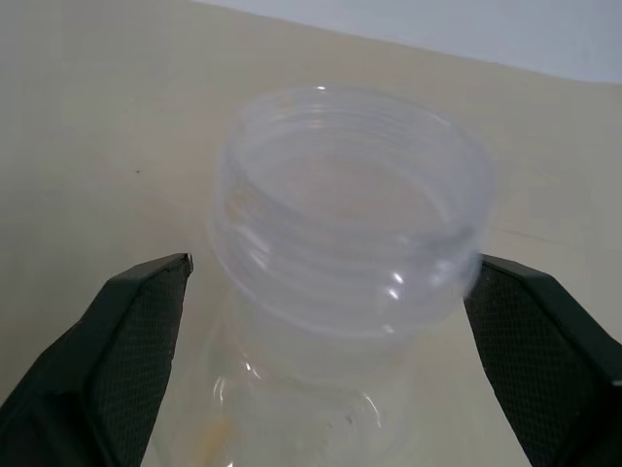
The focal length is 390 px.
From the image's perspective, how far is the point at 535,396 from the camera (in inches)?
2.75

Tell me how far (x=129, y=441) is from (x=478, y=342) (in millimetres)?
76

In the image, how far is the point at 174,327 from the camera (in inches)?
3.58

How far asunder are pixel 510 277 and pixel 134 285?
7.4 centimetres

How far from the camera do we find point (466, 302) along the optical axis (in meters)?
0.09

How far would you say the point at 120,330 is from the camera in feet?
0.21

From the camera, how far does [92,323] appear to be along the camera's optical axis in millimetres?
63

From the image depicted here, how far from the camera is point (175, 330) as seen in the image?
0.09m

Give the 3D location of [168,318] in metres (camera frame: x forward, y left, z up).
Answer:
(0.085, 0.031, -0.019)

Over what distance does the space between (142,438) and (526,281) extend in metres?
0.08

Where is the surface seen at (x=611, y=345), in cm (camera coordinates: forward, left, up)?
(6.1, -4.9, -1.8)

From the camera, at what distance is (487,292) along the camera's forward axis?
8.5cm

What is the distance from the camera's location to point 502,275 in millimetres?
79

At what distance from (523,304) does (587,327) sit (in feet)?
0.04

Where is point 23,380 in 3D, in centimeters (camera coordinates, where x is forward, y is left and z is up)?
(5.7, 4.2, -2.2)

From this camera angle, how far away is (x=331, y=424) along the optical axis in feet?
0.45
